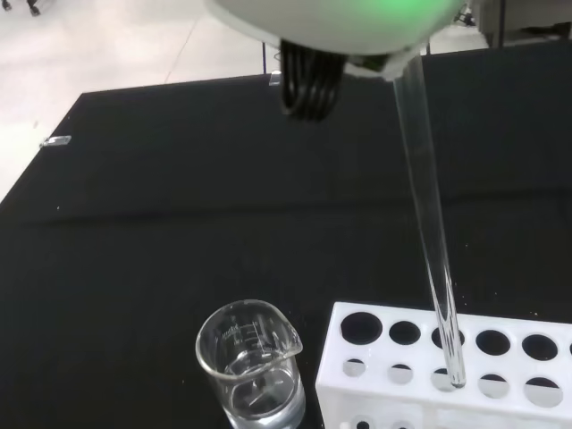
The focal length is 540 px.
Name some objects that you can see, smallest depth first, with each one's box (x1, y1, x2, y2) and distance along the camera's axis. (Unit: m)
- white test tube rack: [315, 303, 572, 429]; 0.362 m
- glass beaker: [196, 300, 305, 429]; 0.443 m

